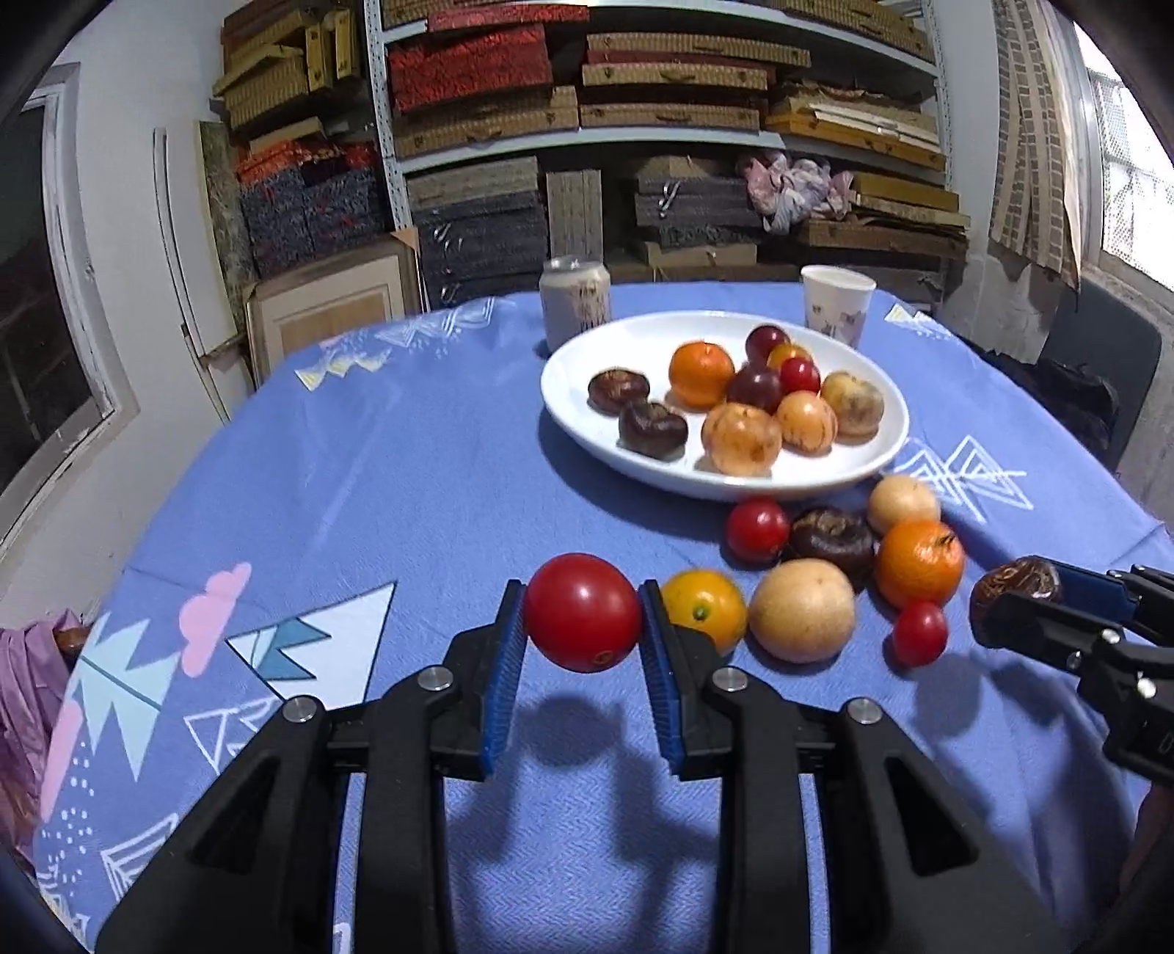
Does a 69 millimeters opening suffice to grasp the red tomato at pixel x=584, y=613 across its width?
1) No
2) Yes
2) Yes
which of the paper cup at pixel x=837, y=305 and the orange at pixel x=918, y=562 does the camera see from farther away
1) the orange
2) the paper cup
2) the paper cup
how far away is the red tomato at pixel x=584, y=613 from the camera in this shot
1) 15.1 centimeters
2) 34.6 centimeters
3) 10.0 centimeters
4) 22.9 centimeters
3) 10.0 centimeters
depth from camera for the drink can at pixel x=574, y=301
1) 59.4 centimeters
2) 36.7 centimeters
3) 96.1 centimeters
2) 36.7 centimeters
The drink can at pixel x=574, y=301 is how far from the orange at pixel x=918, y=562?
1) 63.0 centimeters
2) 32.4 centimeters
2) 32.4 centimeters
